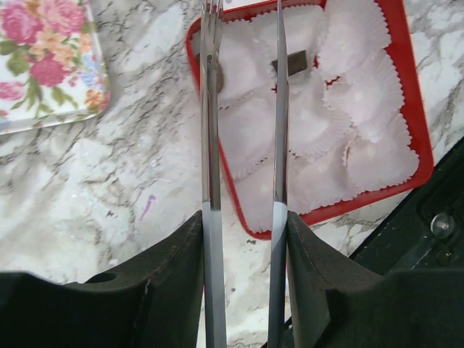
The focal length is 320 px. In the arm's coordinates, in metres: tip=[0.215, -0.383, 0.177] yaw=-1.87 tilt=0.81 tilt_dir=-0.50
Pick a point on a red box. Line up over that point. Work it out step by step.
Red box: at (398, 50)
Where the gripper would land: (218, 184)
Gap right in the picture: about 0.157 m
Gap up in the picture: about 0.124 m
Picture right, in the arm's axes = (cos(yaw), sin(yaw)) = (cos(-1.87), sin(-1.87)) = (-0.295, -0.956)
Picture up, in the arm's axes = (-sin(yaw), cos(yaw)) = (0.956, -0.295)
Move = gap right * picture right + gap up * picture up = 0.157 * (-0.295, -0.956) + 0.124 * (0.956, -0.295) = (0.072, -0.187) m
Target = tip + move = (0.215, -0.383) + (0.072, -0.187) = (0.287, -0.570) m
Distance to move = sqrt(0.072^2 + (-0.187)^2) = 0.200 m
Lined up before moving (within 0.02 m)? 0.200 >= 0.02, so no
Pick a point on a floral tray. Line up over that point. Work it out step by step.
Floral tray: at (31, 83)
Where the gripper would land: (218, 184)
Gap right in the picture: about -0.156 m
Gap up in the picture: about 0.089 m
Picture right, in the arm's axes = (cos(yaw), sin(yaw)) = (cos(-1.87), sin(-1.87)) = (-0.295, -0.956)
Picture up, in the arm's axes = (-sin(yaw), cos(yaw)) = (0.956, -0.295)
Move = gap right * picture right + gap up * picture up = -0.156 * (-0.295, -0.956) + 0.089 * (0.956, -0.295) = (0.131, 0.123) m
Target = tip + move = (0.215, -0.383) + (0.131, 0.123) = (0.346, -0.260) m
Distance to move = sqrt(0.131^2 + 0.123^2) = 0.180 m
Lined up before moving (within 0.02 m)? 0.180 >= 0.02, so no
